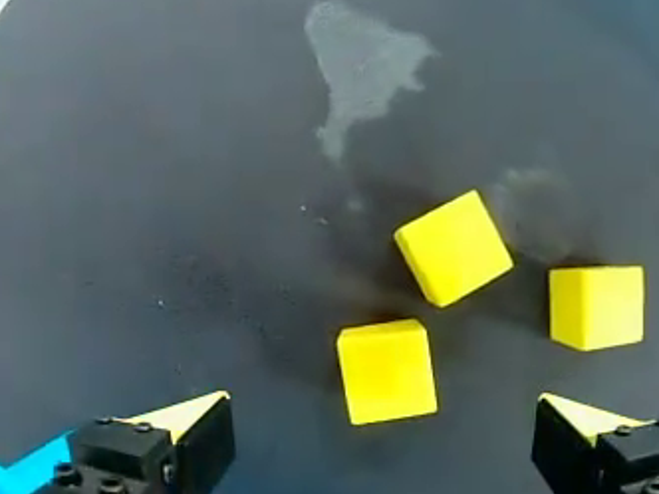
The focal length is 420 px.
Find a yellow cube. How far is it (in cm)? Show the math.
Location: (453, 248)
Endpoints: (413, 272), (494, 229)
Span in pixels = √((494 − 413)² + (272 − 229)²) = 92 px
Physical span ≈ 3.1 cm
Depth = focal length × physical span ÷ span in pixels = 420 × 3.1 ÷ 92 = 14.2 cm
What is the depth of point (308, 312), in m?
0.163
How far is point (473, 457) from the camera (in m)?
0.165
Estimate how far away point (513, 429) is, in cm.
16.7
